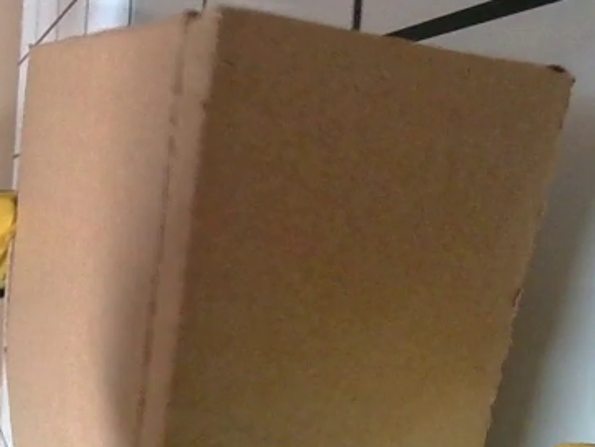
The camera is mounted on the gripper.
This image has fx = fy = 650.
Straight-line distance, the surface at (460, 2) to the surface at (398, 343): 8.2 cm.
The surface at (368, 211) lies at roughly 8.0 cm from the camera.
Checking the surface at (398, 343) against the surface at (460, 2), the one with less depth is the surface at (398, 343).
The surface at (442, 256) appears at a camera distance of 8.8 cm.
The depth of the surface at (455, 249) is 8.9 cm.
Between the surface at (20, 119) and the surface at (460, 408), the one more in the foreground is the surface at (460, 408).
